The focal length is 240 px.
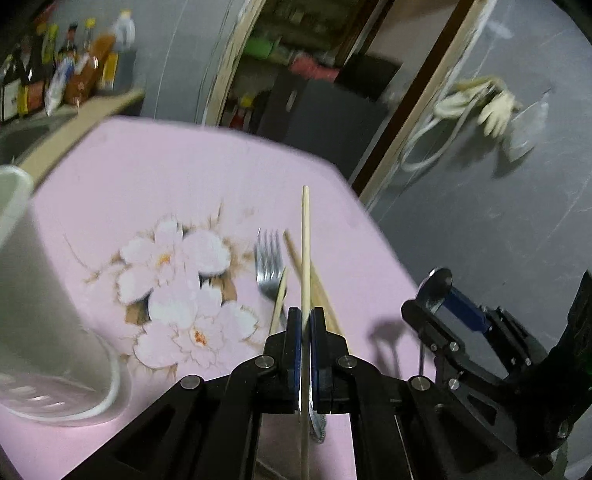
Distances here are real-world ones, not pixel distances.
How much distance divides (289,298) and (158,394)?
5.22 inches

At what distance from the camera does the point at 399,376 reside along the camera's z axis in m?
0.176

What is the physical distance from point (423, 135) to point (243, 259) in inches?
36.26

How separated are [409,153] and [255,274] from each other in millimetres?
924

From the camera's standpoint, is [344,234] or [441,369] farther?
[344,234]

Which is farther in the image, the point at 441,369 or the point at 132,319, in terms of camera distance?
the point at 132,319

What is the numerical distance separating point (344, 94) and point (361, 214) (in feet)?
3.025

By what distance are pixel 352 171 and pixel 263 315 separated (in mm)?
1308

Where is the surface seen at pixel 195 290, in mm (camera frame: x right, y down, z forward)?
(-78, 38, 170)

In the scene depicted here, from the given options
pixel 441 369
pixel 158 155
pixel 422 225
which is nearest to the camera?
pixel 441 369

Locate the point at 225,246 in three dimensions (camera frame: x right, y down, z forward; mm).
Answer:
(-65, 6, 215)

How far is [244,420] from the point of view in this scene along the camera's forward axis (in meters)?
0.049

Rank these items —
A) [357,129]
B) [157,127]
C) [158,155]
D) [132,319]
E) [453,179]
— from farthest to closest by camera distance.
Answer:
[357,129]
[453,179]
[157,127]
[158,155]
[132,319]

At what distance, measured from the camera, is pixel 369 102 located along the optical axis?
104.5 cm

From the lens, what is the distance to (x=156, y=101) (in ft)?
1.730

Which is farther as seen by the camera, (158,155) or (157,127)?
(157,127)

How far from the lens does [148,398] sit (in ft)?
0.331

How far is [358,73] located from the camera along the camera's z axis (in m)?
1.174

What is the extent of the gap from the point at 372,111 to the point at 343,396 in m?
1.318

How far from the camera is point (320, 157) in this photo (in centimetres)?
122.8

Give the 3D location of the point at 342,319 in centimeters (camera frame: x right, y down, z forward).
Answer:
(4.2, 7.2, 20.4)

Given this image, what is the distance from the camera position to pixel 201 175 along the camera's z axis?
0.904 ft

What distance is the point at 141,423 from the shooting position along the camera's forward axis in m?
0.040
